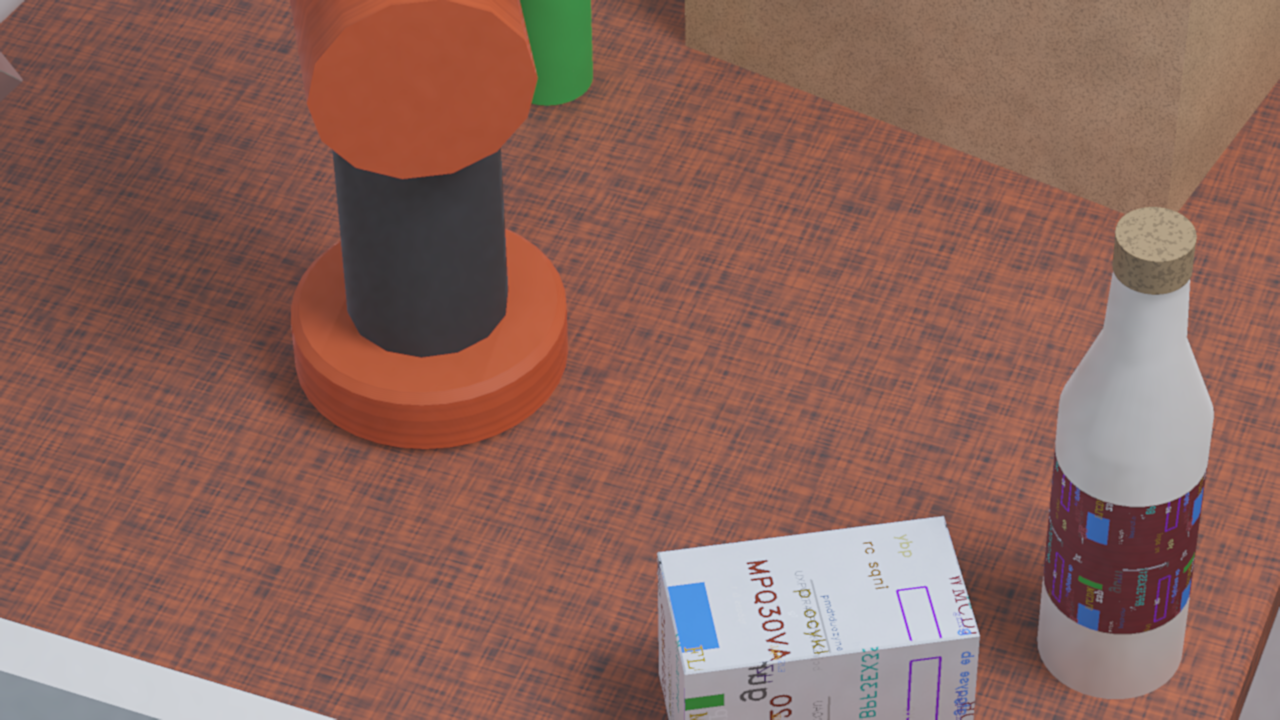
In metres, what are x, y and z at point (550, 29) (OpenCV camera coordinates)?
(-0.042, -0.156, 1.775)

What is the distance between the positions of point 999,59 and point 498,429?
0.297 m

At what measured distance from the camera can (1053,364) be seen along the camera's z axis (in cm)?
167.8

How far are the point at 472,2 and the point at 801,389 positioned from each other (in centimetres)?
27.5

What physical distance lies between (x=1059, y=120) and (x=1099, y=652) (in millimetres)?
314

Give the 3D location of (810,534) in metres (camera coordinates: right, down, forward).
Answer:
(0.068, 0.070, 1.503)

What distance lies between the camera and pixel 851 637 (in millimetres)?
1463

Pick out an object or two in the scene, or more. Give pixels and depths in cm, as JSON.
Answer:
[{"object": "box", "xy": [819, 627], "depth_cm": 146.7}]

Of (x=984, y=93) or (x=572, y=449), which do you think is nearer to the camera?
(x=572, y=449)

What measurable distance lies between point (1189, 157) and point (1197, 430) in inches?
12.36

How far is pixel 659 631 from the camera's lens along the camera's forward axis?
152.7 cm

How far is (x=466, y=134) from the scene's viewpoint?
1.531 m

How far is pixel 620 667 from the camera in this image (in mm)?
1554

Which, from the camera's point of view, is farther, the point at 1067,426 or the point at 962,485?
the point at 962,485

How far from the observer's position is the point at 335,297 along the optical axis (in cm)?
166.4

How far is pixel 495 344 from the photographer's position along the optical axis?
1.642 m

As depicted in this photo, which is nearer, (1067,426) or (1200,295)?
(1067,426)

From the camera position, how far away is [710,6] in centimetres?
181.3
